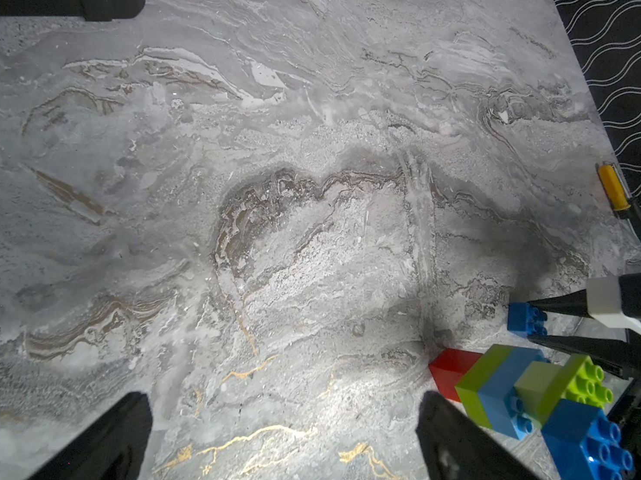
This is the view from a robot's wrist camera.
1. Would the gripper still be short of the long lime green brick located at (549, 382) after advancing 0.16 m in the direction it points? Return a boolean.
false
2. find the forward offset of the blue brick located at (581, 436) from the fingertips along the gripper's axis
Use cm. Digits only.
3.9
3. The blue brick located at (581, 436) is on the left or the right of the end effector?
right
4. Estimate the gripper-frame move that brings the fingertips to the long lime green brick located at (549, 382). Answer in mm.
185 right, then 84 down, then 78 forward
